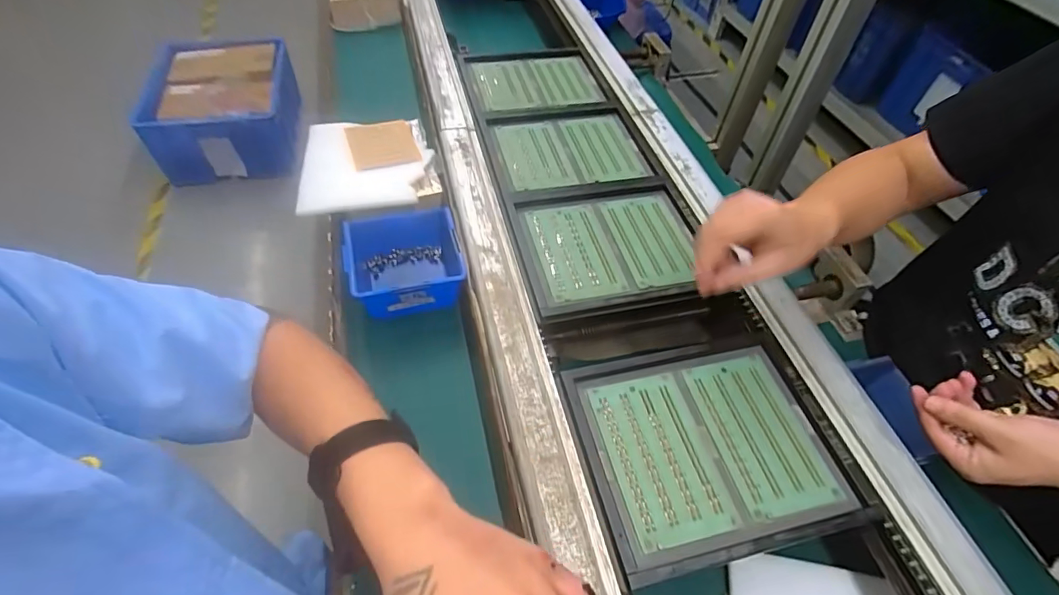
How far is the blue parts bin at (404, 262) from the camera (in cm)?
57.0
